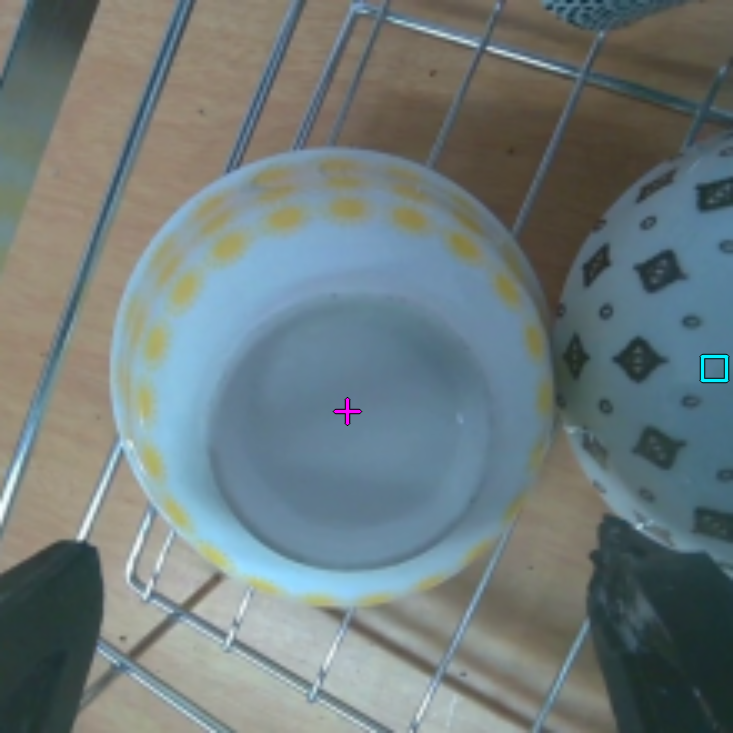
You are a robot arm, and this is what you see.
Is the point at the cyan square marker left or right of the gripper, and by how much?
right: 6.8 centimeters

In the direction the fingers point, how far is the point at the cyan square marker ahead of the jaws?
2.9 centimeters

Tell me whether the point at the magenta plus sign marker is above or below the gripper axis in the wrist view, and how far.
up: 1.3 centimeters

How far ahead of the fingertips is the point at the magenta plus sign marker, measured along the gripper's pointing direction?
3.0 centimeters

